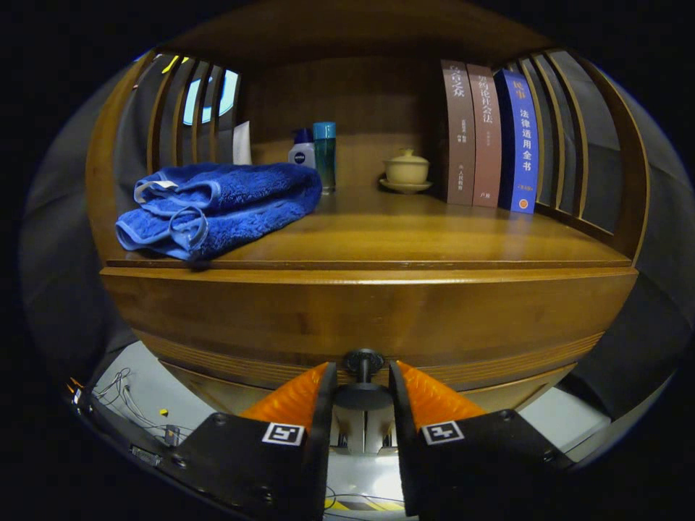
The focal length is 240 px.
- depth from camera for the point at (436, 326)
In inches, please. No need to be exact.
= 5
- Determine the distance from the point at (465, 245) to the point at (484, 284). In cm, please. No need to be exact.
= 4
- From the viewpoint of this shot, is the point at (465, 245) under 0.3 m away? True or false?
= True.
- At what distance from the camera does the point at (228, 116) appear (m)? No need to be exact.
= 0.34
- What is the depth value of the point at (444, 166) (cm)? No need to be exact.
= 28
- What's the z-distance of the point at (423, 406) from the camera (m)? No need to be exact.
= 0.08
